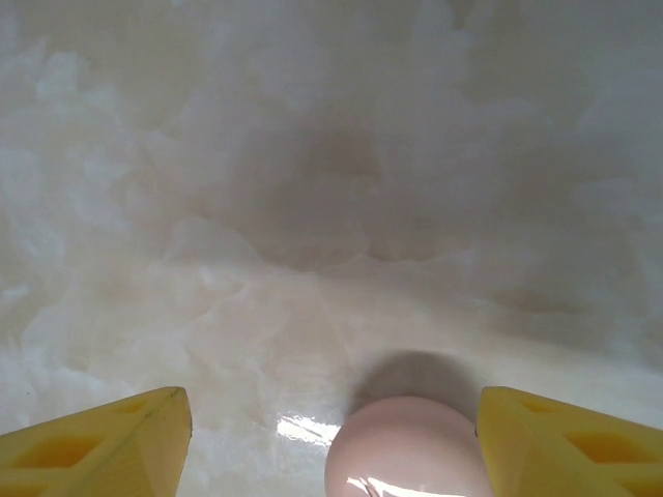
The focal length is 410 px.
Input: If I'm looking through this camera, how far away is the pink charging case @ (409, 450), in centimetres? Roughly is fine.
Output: Approximately 11 centimetres.
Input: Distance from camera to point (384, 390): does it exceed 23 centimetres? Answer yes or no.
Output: No.
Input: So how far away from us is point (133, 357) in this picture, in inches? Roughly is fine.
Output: Approximately 6 inches.
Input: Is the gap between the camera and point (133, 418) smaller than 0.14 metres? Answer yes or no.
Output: Yes.
